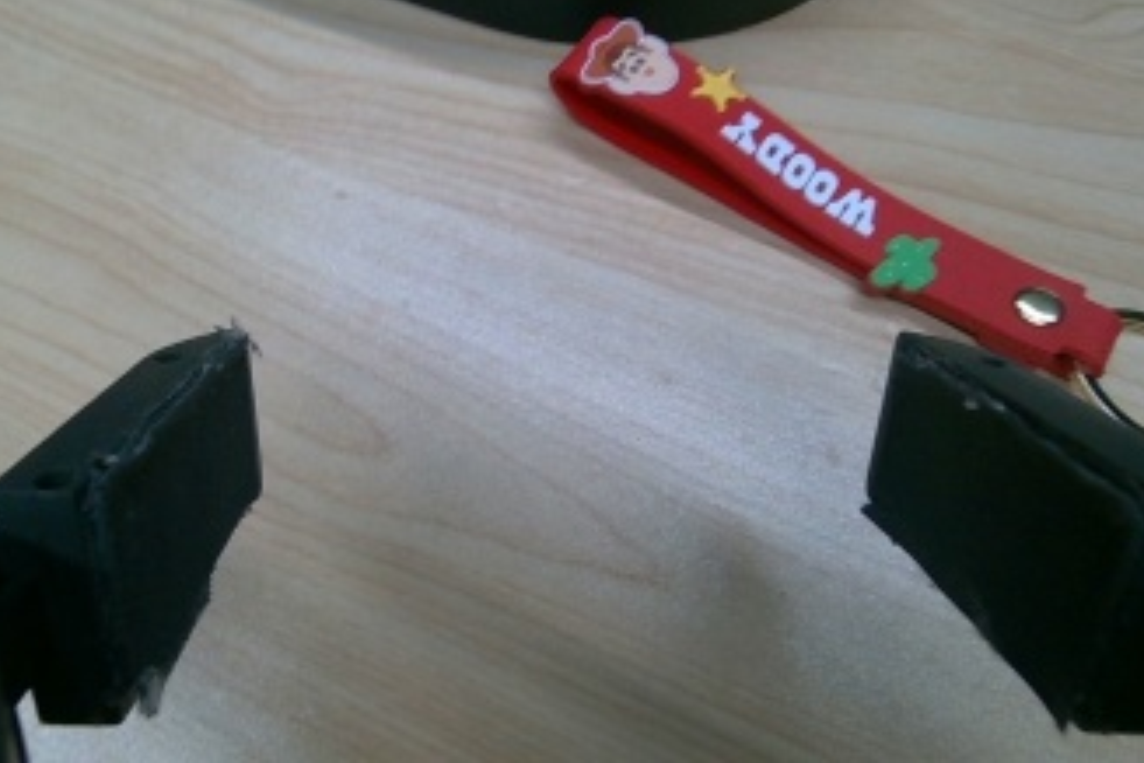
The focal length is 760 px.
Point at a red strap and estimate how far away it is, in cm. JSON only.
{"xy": [666, 106], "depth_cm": 13.9}
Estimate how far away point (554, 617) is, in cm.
11.5
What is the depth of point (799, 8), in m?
0.170
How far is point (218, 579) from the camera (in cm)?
11.8
